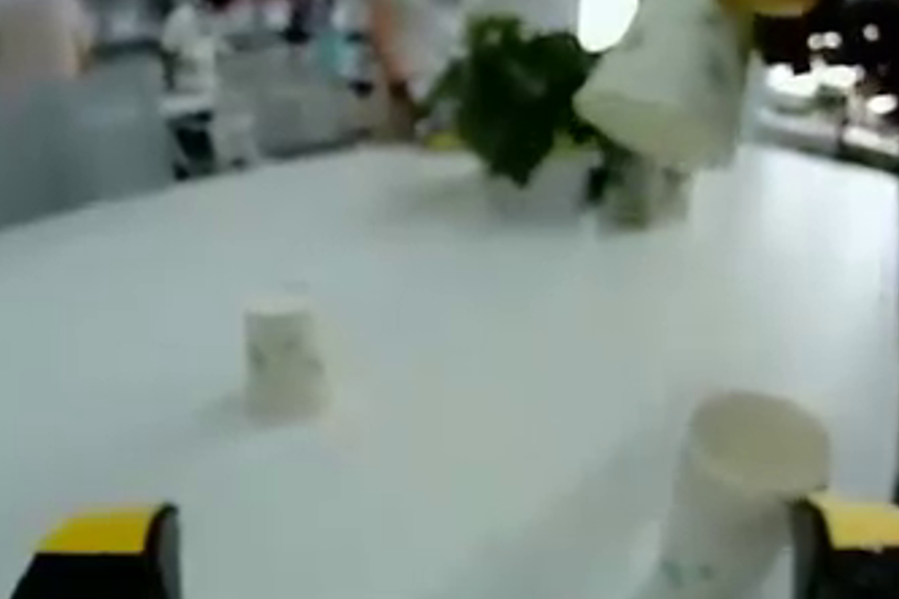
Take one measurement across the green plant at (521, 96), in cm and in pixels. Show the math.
Actual size ≈ 23.0 cm
Endpoints: (467, 146), (579, 45)
Size in the image = √((579 − 467)² + (146 − 45)²) = 151 px
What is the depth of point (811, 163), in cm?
157.6
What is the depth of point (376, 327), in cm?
53.1
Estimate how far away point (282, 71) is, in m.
2.72
